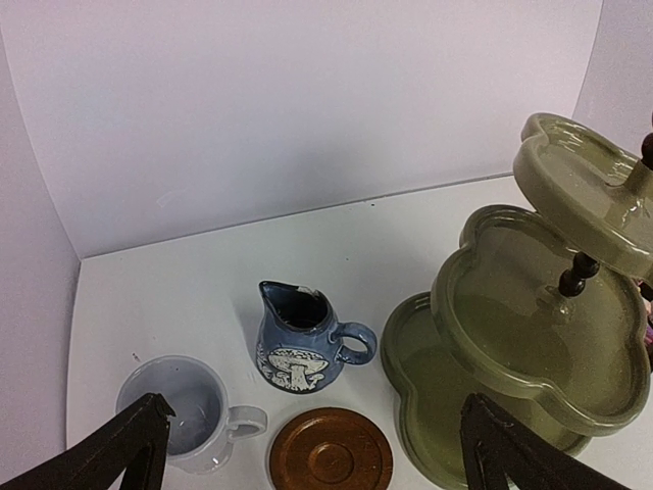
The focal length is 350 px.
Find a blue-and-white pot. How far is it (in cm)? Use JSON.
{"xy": [296, 343], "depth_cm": 29.5}
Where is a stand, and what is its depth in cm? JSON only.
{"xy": [531, 337], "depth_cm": 22.3}
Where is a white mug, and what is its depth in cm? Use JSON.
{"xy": [184, 407], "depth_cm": 26.7}
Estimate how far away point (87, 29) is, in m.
0.289
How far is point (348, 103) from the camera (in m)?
0.484
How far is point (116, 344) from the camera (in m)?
0.354
